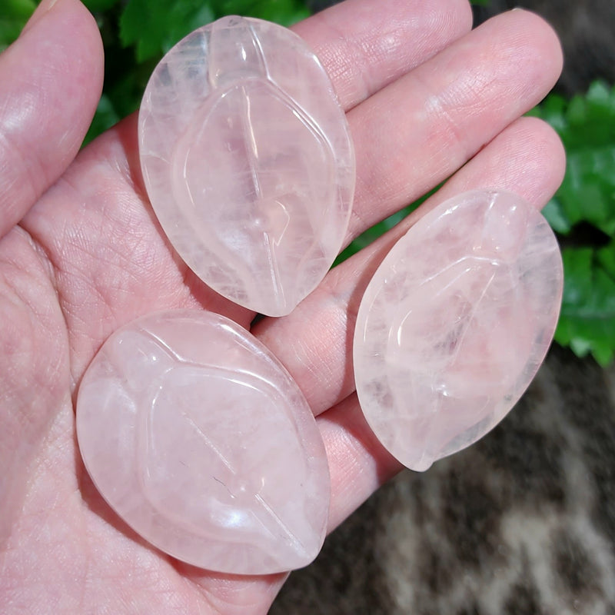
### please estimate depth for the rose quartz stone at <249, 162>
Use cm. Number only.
18.1

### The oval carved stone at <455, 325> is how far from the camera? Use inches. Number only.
7.2

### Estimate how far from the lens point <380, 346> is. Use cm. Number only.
18.3

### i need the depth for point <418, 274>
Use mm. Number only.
183

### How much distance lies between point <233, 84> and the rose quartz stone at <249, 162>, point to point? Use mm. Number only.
13

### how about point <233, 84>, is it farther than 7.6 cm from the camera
Yep

